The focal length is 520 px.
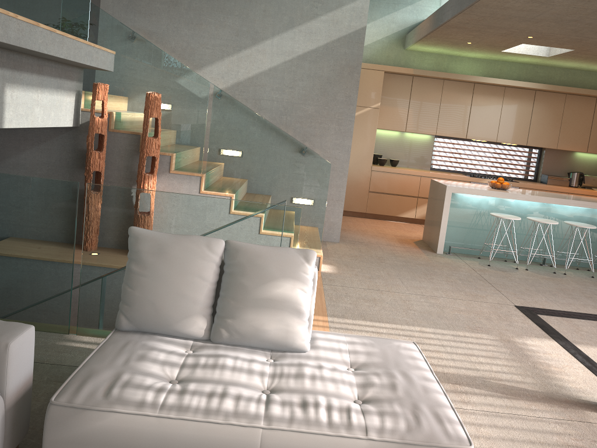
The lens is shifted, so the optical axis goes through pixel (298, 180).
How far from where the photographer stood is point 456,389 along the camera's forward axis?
123 inches

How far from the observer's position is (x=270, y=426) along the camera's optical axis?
187 cm

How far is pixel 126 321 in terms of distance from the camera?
2486 millimetres

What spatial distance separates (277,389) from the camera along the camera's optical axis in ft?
7.04

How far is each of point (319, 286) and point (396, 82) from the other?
16.1 feet

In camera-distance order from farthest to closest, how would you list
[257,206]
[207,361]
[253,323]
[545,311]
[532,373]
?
[545,311] → [532,373] → [257,206] → [253,323] → [207,361]

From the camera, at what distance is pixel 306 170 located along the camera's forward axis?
208 inches

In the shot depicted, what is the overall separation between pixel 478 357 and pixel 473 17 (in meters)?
4.12

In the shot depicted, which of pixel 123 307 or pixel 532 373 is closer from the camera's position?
pixel 123 307

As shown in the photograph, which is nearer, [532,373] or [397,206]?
[532,373]

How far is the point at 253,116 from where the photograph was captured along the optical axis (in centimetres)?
522

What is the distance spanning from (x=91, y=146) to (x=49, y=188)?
188 centimetres

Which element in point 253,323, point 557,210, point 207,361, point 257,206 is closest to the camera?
point 207,361

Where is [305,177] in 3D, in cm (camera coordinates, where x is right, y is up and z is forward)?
(7, 4, 528)

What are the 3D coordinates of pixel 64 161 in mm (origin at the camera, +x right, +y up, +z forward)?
(-2356, 190, 5186)

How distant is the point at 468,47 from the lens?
26.6ft

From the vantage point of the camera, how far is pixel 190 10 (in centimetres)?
638

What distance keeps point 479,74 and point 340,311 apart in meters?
6.35

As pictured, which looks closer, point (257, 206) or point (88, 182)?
point (257, 206)

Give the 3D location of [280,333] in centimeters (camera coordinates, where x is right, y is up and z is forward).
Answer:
(-9, -73, 246)

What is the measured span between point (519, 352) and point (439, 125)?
5.52 m

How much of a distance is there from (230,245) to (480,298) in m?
3.32

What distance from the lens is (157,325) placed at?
2.47m
